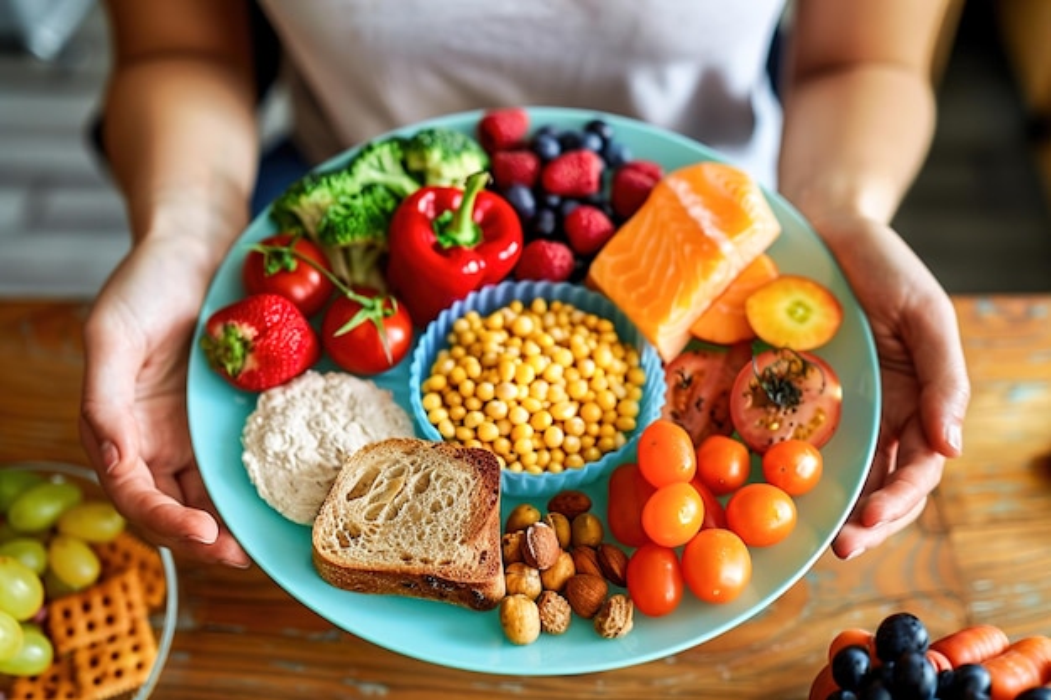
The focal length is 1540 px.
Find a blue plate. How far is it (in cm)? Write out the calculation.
Location: (486, 632)
Edge pixels: (229, 526), (878, 415)
Size in pixels = √((878 - 229)² + (526 - 415)²) = 658 px
Physical size ≈ 26.5 cm
Depth = focal length · physical size / size in pixels = 1540 · 26.5 / 658 = 62.0 cm
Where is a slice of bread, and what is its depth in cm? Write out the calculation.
Location: (415, 524)
Edge pixels: (318, 516), (499, 531)
Size in pixels = √((499 - 318)² + (531 - 516)²) = 182 px
Physical size ≈ 7.2 cm
Depth = focal length · physical size / size in pixels = 1540 · 7.2 / 182 = 60.9 cm
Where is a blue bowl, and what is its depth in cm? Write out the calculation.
Location: (528, 294)
Edge pixels: (430, 324), (645, 425)
Size in pixels = √((645 - 430)² + (425 - 324)²) = 238 px
Physical size ≈ 10.5 cm
Depth = focal length · physical size / size in pixels = 1540 · 10.5 / 238 = 67.9 cm
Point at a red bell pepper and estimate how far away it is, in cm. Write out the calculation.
Location: (450, 245)
Edge pixels: (395, 292), (502, 198)
Size in pixels = √((502 - 395)² + (292 - 198)²) = 142 px
Physical size ≈ 6.3 cm
Depth = focal length · physical size / size in pixels = 1540 · 6.3 / 142 = 68.3 cm
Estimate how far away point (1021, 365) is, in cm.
71.8
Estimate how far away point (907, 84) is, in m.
0.766
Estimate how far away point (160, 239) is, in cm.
69.9
